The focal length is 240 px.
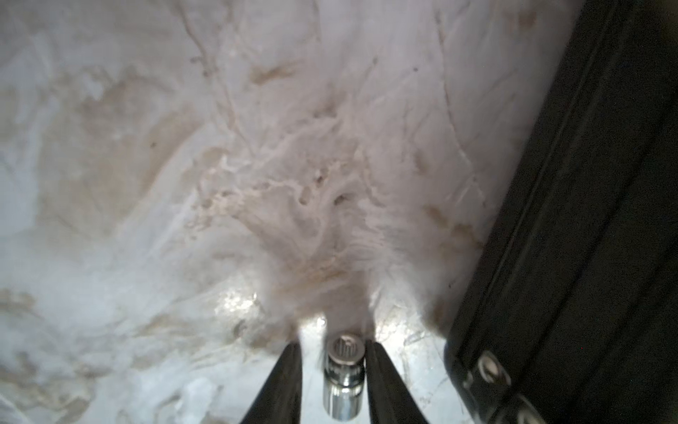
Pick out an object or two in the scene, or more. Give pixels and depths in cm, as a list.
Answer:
- black case [587, 221]: 5.0 cm
- socket [344, 374]: 8.8 cm
- desktop [146, 183]: 7.3 cm

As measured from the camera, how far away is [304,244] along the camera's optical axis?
0.271ft

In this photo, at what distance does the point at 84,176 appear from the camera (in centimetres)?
7.2

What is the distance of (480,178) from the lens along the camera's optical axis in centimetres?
8.0

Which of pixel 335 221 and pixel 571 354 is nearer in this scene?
pixel 571 354

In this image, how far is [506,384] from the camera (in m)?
0.061

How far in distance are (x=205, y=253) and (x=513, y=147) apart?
0.107 m

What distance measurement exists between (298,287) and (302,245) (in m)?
0.016

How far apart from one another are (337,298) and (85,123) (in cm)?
9.2

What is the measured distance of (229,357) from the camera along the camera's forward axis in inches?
3.73

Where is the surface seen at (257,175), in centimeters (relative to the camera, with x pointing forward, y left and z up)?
(7.5, 2.4, 1.3)

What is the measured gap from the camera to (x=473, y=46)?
6.8 cm

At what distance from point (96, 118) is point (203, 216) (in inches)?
1.47

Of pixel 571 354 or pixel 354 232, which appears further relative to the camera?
pixel 354 232

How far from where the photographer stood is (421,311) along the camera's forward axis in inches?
3.70

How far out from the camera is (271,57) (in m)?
0.066

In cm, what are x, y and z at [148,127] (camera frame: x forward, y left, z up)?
(6.9, 5.4, 2.5)

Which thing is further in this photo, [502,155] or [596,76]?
[502,155]
